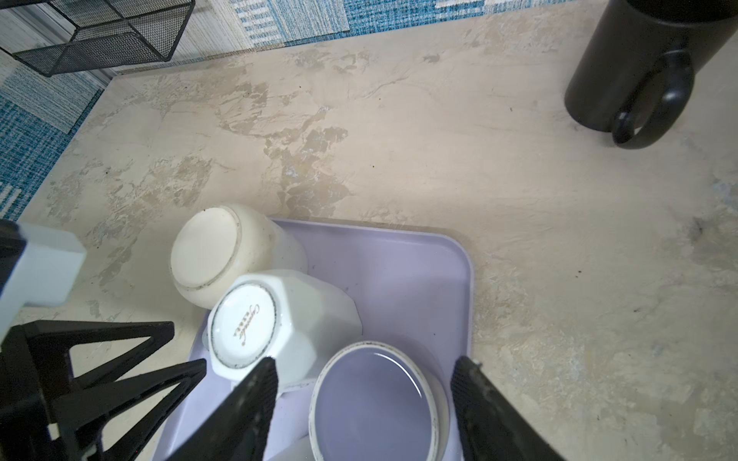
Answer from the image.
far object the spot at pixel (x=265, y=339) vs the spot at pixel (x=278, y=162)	the spot at pixel (x=278, y=162)
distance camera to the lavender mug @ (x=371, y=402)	0.146 m
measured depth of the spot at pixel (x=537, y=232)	0.238 m
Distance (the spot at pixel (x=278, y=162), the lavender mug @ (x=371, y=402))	0.301 m
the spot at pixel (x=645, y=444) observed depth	0.172 m
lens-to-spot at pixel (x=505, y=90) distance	0.303 m
